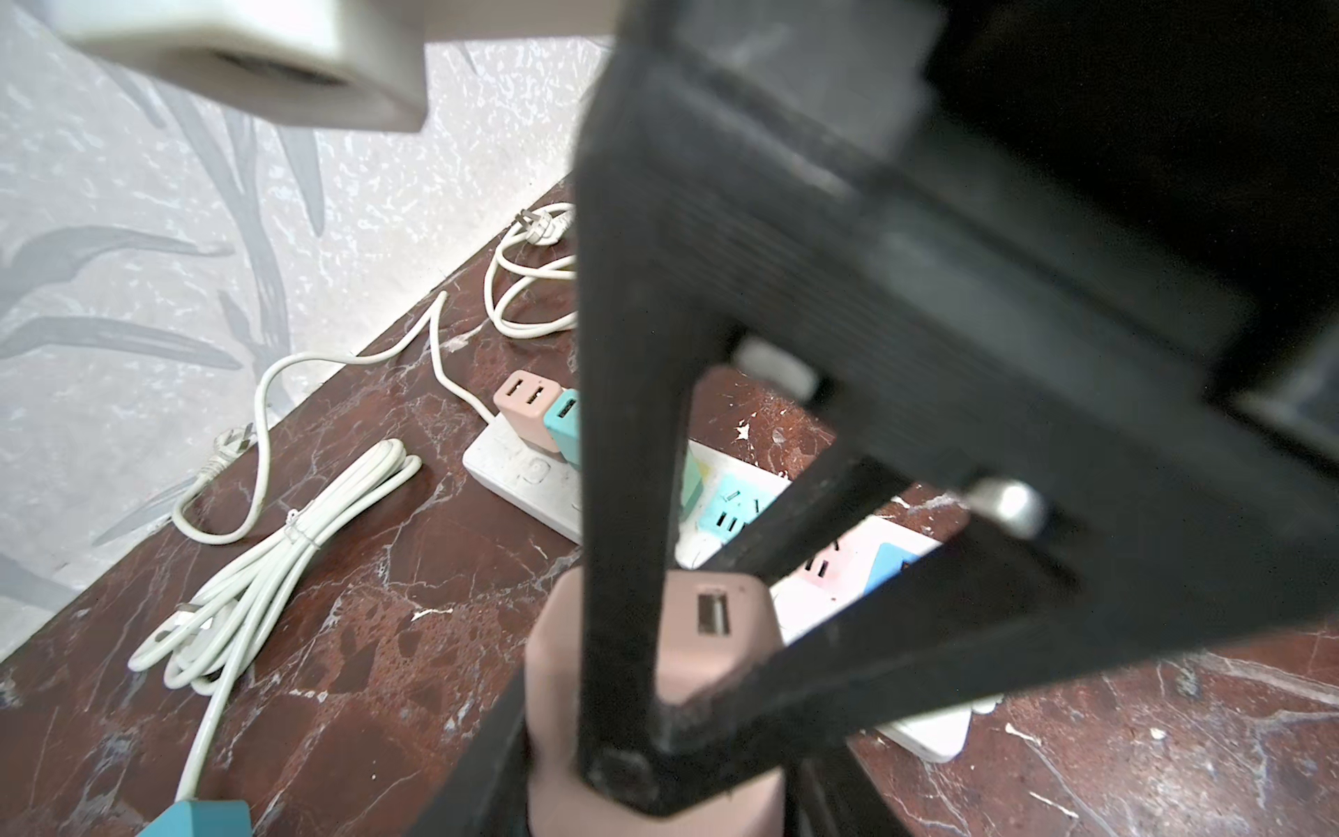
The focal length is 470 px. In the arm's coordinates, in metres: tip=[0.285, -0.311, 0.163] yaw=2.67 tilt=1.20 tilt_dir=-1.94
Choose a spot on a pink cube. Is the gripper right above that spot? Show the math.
Pink cube: at (524, 405)
Spot straight below the gripper: (748, 780)
Offset right in the image ≈ -0.097 m
Offset up in the image ≈ 0.155 m
Image right, in the arm's axes = (cos(yaw), sin(yaw)) = (cos(2.67), sin(2.67)) = (-0.891, 0.454)
Image up, in the arm's axes = (-sin(yaw), cos(yaw)) = (-0.454, -0.891)
Move = offset right × image right + offset up × image up = -0.097 × (-0.891, 0.454) + 0.155 × (-0.454, -0.891) = (0.016, -0.182) m
Goal = tip + move = (0.285, -0.311) + (0.016, -0.182) = (0.301, -0.493) m
Length of the move = √(0.016² + (-0.182)²) = 0.183 m
Lined up (within 0.02 m)? 0.183 ≥ 0.02, so no
